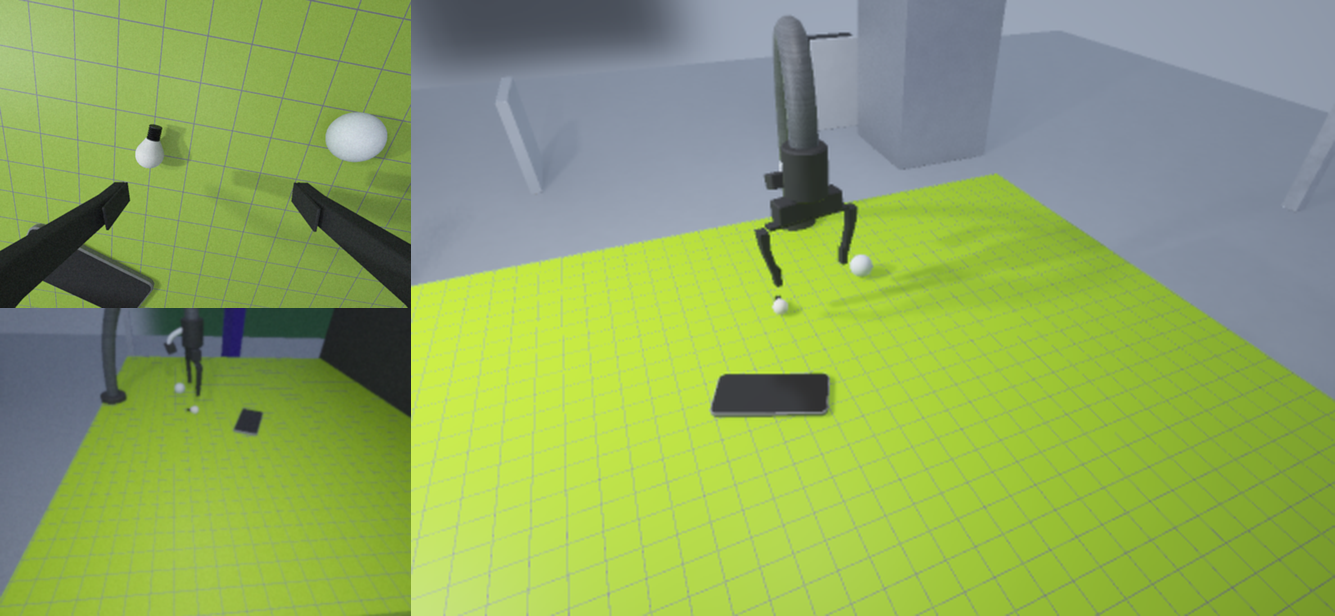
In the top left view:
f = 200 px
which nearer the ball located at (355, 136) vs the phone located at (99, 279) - The ball.
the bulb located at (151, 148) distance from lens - 17.1 centimetres.
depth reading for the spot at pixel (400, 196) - 20.0 centimetres.
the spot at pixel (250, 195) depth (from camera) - 20.6 centimetres.
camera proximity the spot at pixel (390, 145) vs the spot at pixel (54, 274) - The spot at pixel (390, 145).
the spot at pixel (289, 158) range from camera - 19.2 centimetres.
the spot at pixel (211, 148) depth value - 19.1 centimetres.
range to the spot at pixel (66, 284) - 24.6 centimetres.
